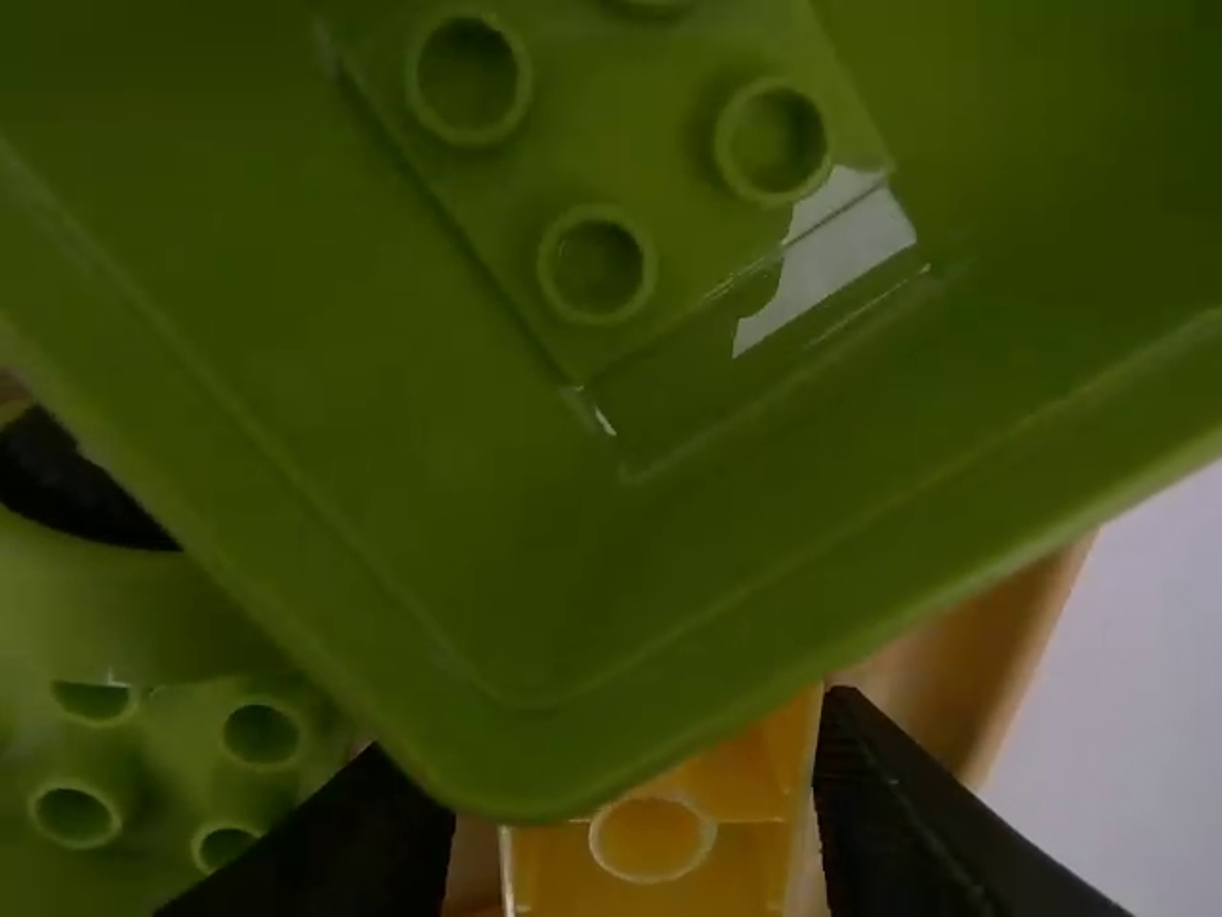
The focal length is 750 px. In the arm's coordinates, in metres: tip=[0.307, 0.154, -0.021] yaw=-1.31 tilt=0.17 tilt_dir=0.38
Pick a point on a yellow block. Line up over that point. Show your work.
Yellow block: pixel (650, 841)
Spot straight below the gripper: (631, 736)
Gap right in the image ≈ 0.003 m
Gap up in the image ≈ -0.002 m
Image right, in the arm's axes = (cos(yaw), sin(yaw)) = (cos(-1.31), sin(-1.31)) = (0.258, -0.966)
Image up, in the arm's axes = (-sin(yaw), cos(yaw)) = (0.966, 0.258)
Move = gap right · image right + gap up · image up = 0.003 · (0.258, -0.966) + (-0.002) · (0.966, 0.258) = (-0.001, -0.003) m
Goal = tip + move = (0.307, 0.154) + (-0.001, -0.003) = (0.306, 0.151) m
Length of the move = √((-0.001)² + (-0.003)²) = 0.003 m
Lined up to begin with (within 0.02 m)? 0.003 < 0.02, so yes
